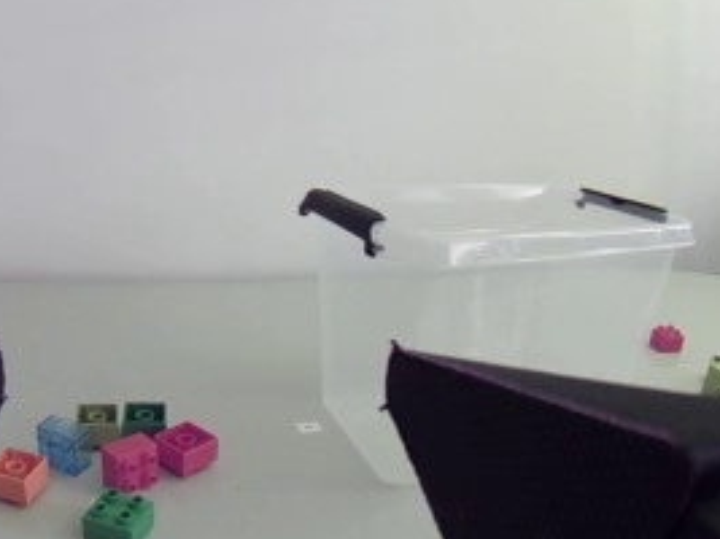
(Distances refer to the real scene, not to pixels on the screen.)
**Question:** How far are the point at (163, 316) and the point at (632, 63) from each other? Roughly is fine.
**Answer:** About 35 in

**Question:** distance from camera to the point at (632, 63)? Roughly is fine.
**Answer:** About 39 in

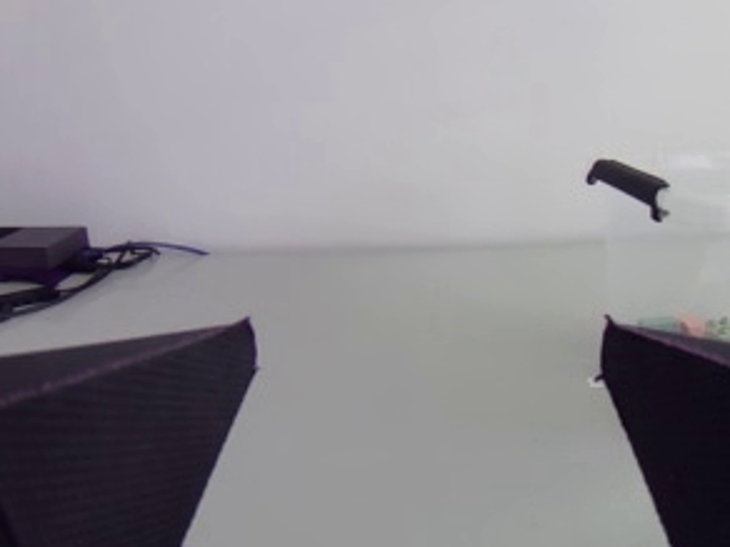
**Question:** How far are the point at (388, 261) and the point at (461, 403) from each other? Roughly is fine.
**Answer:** About 14 in

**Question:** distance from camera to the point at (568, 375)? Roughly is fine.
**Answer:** About 18 in

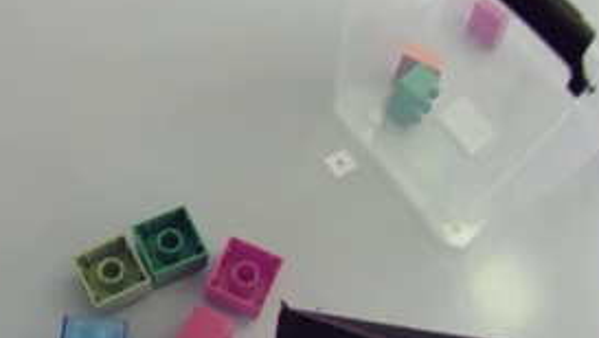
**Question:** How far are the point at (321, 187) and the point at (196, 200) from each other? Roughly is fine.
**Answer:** About 3 in

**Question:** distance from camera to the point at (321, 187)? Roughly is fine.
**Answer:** About 12 in

